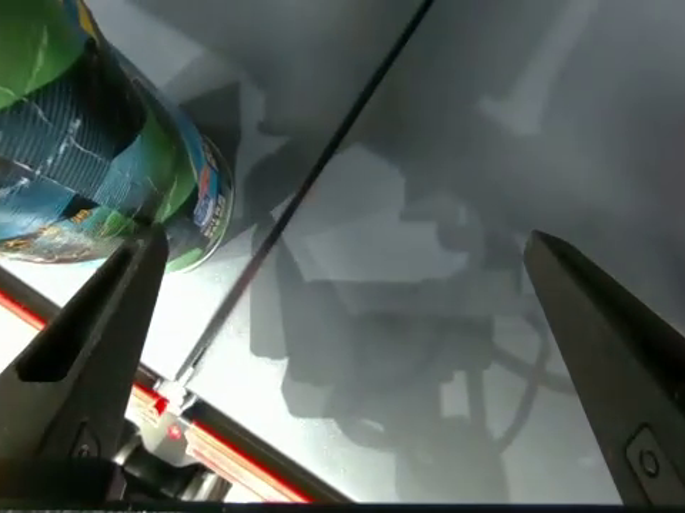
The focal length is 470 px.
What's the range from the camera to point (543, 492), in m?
roughly 0.19 metres
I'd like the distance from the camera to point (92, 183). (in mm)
roughly 93 millimetres
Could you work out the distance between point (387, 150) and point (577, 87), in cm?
roughly 9 centimetres
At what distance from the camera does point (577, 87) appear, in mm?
roughly 216 millimetres
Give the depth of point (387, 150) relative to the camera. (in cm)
roughly 21 centimetres
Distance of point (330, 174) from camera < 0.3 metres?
yes
